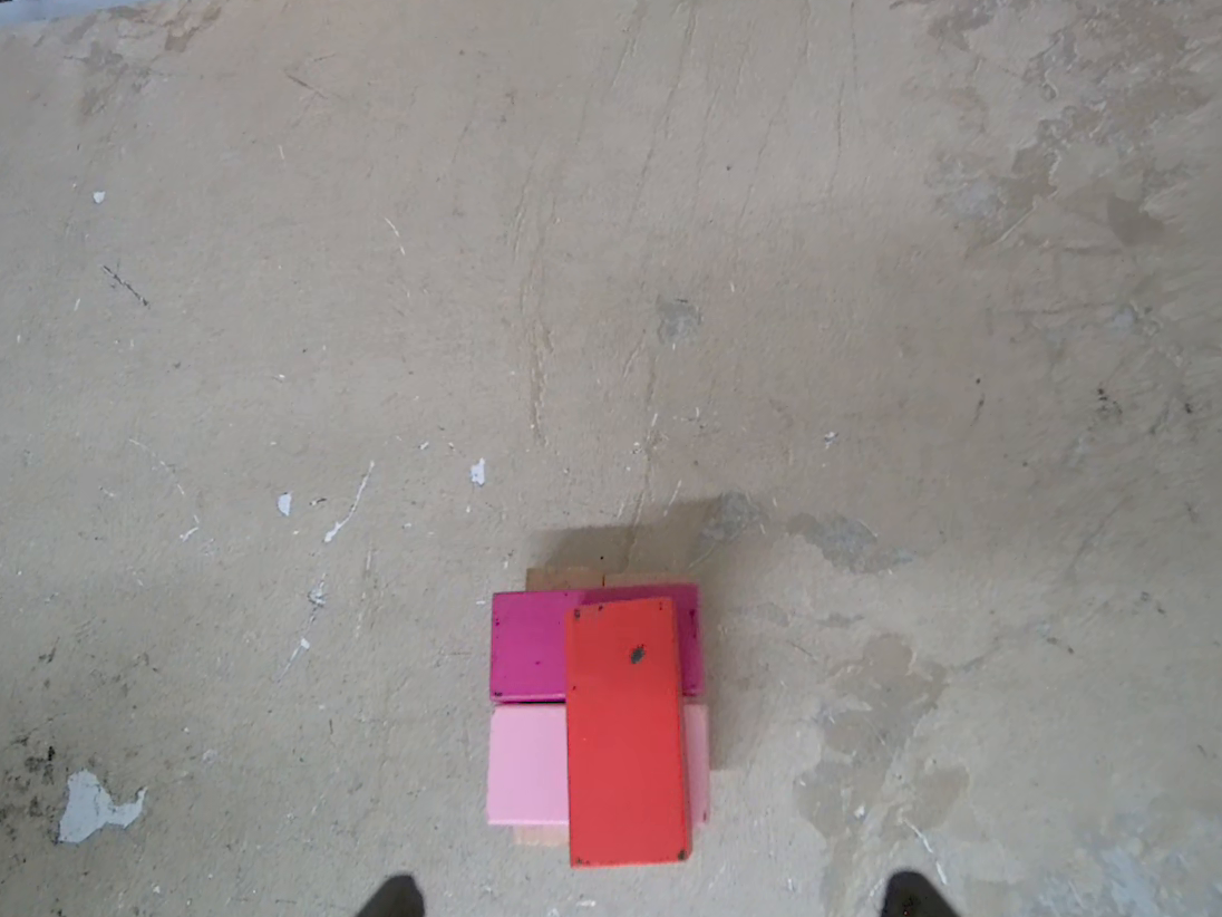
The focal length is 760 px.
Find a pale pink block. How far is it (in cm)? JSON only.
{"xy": [529, 733], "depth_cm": 20.8}
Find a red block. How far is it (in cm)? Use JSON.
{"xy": [624, 636], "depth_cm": 19.7}
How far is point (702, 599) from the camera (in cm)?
24.0
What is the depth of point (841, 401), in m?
0.251
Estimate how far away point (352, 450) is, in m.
0.271
